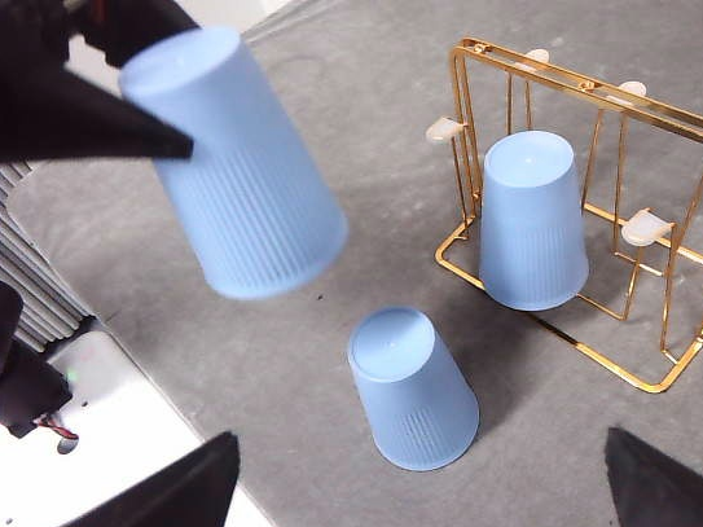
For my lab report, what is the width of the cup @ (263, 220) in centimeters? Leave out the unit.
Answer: 5.5
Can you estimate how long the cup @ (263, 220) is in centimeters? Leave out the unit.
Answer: 10.5
